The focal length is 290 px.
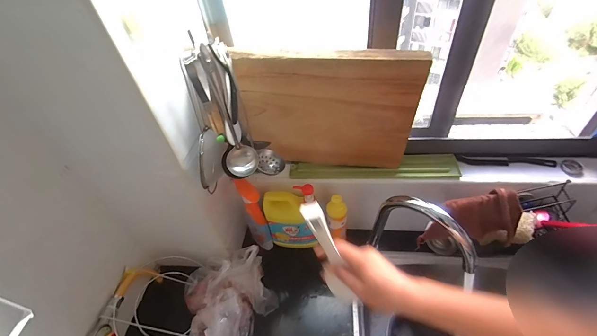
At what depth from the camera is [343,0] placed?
1.956 ft

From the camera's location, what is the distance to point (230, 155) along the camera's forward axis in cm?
57.4

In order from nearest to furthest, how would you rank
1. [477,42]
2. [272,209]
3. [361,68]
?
[361,68] < [477,42] < [272,209]

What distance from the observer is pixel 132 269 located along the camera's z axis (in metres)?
0.762

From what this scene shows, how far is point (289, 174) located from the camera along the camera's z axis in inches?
30.99

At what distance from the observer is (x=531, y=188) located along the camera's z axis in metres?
0.675

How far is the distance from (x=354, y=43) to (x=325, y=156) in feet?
0.934

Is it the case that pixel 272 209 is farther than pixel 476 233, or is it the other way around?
pixel 272 209

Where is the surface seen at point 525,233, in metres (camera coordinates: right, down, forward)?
(0.520, 0.150, 0.653)

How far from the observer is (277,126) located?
2.294 feet

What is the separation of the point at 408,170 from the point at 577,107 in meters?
0.563

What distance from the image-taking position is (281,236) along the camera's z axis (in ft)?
2.759

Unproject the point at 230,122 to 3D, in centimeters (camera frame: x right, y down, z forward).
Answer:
(-12.6, -8.5, 52.9)

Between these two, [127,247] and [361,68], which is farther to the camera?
[127,247]

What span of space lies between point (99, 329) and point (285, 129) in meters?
0.631

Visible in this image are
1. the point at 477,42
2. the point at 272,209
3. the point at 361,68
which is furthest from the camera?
the point at 272,209

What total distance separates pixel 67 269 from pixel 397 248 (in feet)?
2.737

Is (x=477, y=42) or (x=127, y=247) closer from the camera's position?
(x=477, y=42)

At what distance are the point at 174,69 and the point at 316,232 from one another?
394 millimetres

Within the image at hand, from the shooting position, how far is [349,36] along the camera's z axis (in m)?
0.639

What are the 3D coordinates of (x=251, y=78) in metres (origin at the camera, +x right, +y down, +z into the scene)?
(-0.096, -0.182, 0.583)

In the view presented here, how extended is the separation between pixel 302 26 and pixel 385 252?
664 millimetres

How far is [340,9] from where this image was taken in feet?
2.002
